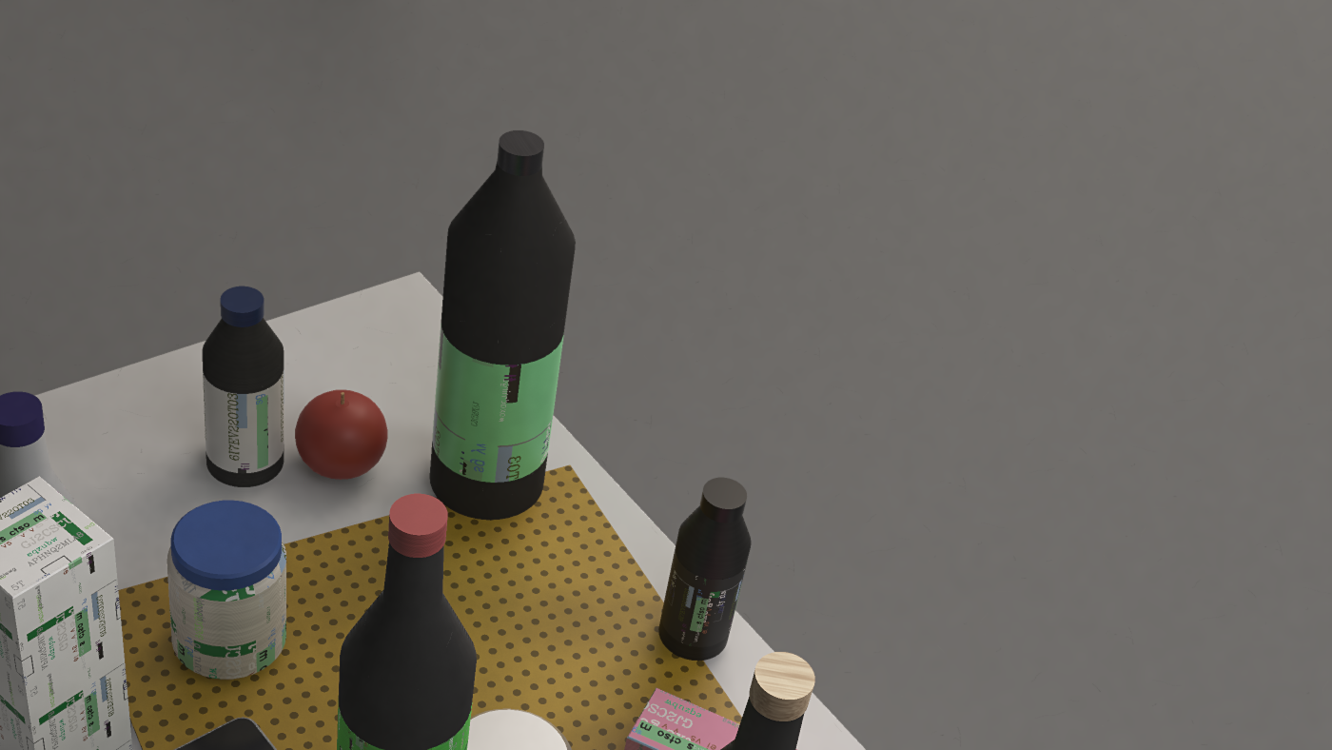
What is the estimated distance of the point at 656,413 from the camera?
2675 millimetres

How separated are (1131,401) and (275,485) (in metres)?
1.832

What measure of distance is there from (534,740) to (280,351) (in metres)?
0.346

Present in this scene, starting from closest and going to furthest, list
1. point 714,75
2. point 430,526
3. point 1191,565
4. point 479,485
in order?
1. point 430,526
2. point 479,485
3. point 1191,565
4. point 714,75

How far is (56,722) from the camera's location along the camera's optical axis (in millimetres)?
1059

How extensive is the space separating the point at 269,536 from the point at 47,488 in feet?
0.558

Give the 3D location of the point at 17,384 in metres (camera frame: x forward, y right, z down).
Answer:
(2.534, -0.919, 0.013)

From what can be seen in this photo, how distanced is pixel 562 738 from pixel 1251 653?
158.5 cm

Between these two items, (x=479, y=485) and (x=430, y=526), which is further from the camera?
(x=479, y=485)

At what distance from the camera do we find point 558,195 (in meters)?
3.060

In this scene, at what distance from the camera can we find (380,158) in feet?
10.070

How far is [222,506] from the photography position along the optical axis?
1178mm

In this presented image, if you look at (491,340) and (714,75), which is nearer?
(491,340)

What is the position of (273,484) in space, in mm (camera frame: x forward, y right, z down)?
(1347, -296, 83)

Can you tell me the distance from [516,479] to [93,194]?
179.4 centimetres

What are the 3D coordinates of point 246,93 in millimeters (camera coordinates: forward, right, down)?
(3161, -741, -497)

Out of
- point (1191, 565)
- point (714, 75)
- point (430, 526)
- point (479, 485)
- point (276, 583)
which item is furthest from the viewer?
point (714, 75)

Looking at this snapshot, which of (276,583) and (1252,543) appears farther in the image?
(1252,543)

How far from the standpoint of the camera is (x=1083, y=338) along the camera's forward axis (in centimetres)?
296.3

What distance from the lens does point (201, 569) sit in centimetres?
113.5

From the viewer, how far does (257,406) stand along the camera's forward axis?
4.241 feet

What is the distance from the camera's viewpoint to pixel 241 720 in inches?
46.00

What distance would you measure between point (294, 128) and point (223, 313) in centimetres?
191.3
